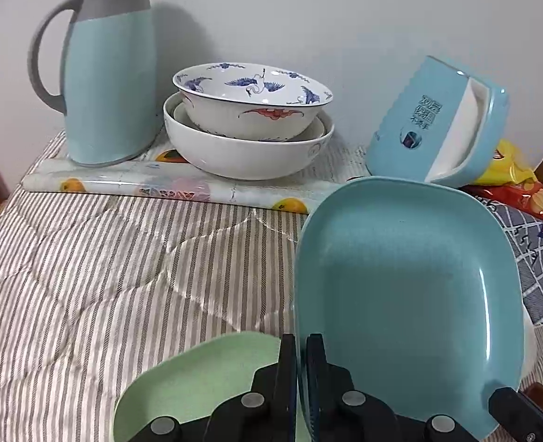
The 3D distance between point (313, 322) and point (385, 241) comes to 2.4 in.
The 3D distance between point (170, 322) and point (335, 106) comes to 15.1 in.
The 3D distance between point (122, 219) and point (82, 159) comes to 4.6 in.
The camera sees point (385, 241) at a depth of 5.9 in.
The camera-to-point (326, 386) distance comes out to 3.0 in.
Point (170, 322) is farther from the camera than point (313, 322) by 3.2 in.
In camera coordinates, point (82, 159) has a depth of 11.7 in.
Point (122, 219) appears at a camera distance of 10.5 in.
